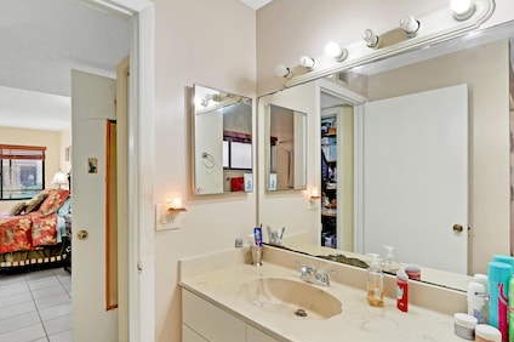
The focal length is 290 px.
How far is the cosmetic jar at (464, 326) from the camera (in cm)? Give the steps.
Endpoints: (465, 313), (465, 339)
Real span: about 8.5 cm
Apparent span = 339 - 313 = 26 px
Depth = focal length * real span / apparent span = 290 * 8.5 / 26 = 94.8 cm
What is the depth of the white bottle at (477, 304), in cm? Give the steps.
Endpoints: (478, 281), (478, 323)
Real span: about 14.2 cm
Apparent span = 323 - 281 = 42 px
Depth = focal length * real span / apparent span = 290 * 14.2 / 42 = 98.0 cm
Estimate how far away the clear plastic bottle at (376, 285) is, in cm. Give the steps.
Endpoints: (374, 264), (375, 306)
Real span: about 17.5 cm
Apparent span = sqrt((375 - 374)^2 + (306 - 264)^2) = 42 px
Depth = focal length * real span / apparent span = 290 * 17.5 / 42 = 120.8 cm
